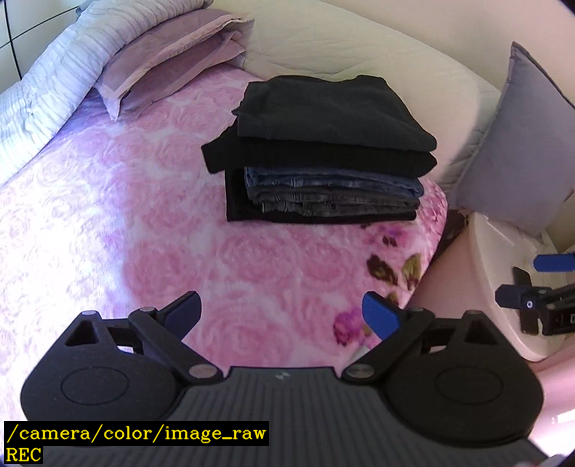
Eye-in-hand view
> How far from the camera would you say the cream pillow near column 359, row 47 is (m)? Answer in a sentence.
The depth of the cream pillow near column 359, row 47 is 0.523 m.
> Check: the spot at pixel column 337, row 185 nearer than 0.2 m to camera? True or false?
false
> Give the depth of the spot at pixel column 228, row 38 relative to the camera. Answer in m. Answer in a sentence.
Looking through the camera, the spot at pixel column 228, row 38 is about 0.631 m away.
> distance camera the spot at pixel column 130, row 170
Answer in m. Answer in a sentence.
The spot at pixel column 130, row 170 appears at a camera distance of 0.467 m.
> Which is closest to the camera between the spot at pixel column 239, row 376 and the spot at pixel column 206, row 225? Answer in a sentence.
Measured from the camera, the closer of the spot at pixel column 239, row 376 and the spot at pixel column 206, row 225 is the spot at pixel column 239, row 376.
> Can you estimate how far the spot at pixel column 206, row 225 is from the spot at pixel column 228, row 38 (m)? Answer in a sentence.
The actual distance between the spot at pixel column 228, row 38 and the spot at pixel column 206, row 225 is close to 0.615 m.
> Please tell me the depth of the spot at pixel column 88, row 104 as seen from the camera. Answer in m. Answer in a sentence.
From where the picture was taken, the spot at pixel column 88, row 104 is about 0.534 m away.
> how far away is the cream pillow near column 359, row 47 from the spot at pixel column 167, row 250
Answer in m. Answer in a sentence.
The distance from the spot at pixel column 167, row 250 to the cream pillow near column 359, row 47 is 0.628 m.
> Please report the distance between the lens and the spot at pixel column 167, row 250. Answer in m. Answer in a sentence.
The spot at pixel column 167, row 250 appears at a camera distance of 0.395 m.
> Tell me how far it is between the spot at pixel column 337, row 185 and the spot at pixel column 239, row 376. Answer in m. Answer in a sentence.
distance from the spot at pixel column 337, row 185 to the spot at pixel column 239, row 376 is roughly 0.389 m
